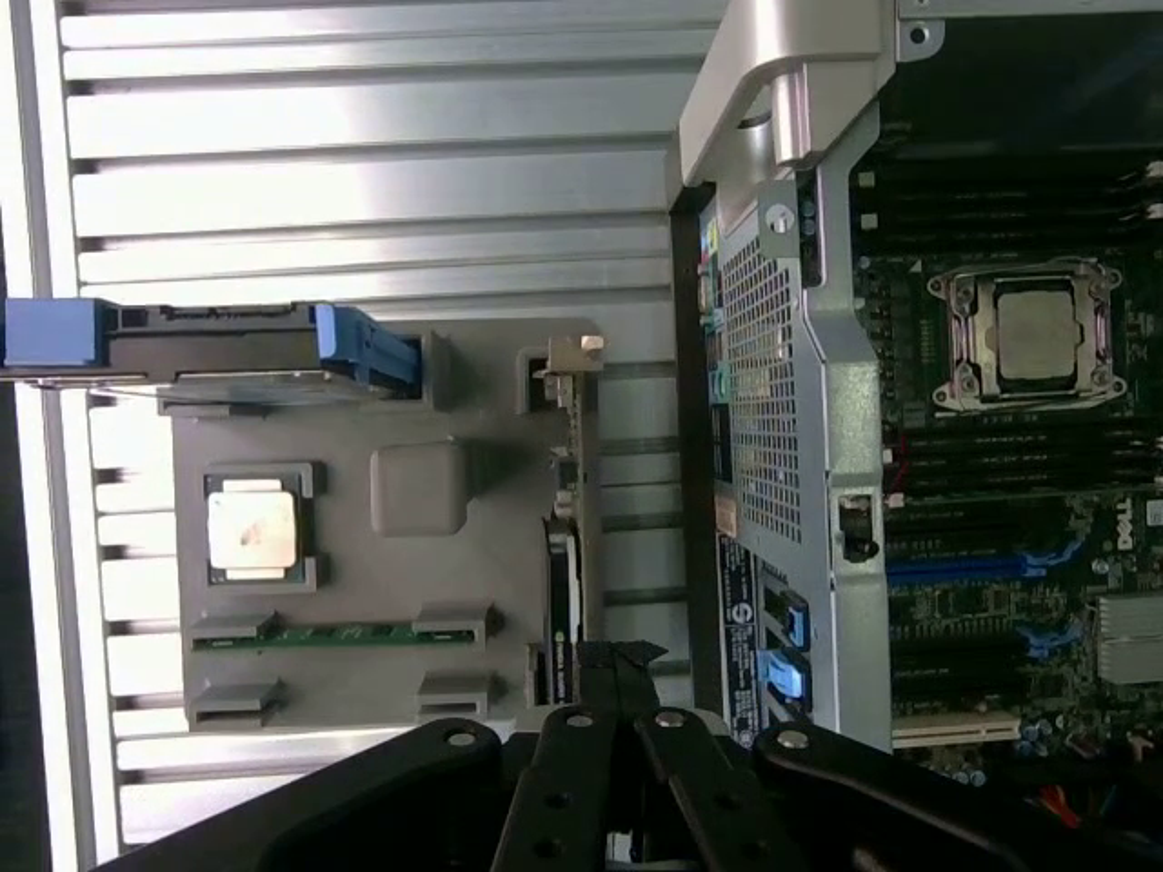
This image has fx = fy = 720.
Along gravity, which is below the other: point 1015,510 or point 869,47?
Point 1015,510 is lower.

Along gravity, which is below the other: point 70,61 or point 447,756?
It's point 70,61.

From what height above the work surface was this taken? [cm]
It's 37.6 centimeters up.

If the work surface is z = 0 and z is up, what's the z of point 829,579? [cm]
Its height is 16.7 centimeters.

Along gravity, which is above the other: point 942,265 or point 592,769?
Point 592,769 is higher.

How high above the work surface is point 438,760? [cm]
It's 28.3 centimeters up.

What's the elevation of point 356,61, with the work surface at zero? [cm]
It's 0.0 centimeters up.

